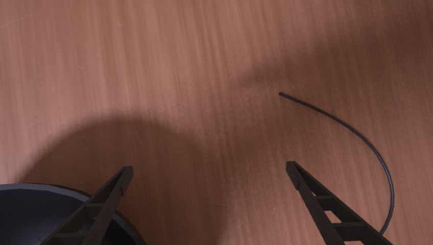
The depth at pixel (44,67) is 19.8 cm.
Along the camera's viewing axis, pixel (162,210) is 20.4 cm out.
Pixel (44,67) and pixel (249,173) sit about 19.6 cm from each other.
The distance between the lens and pixel (290,182) is 22.9 cm.
The estimated depth of pixel (25,217) from the camera is 17.2 cm.
Pixel (300,62) sits 24.6 cm from the camera.
The depth of pixel (249,173) is 22.3 cm.
The segment joining pixel (252,78) and pixel (25,217) has a length of 21.2 cm.
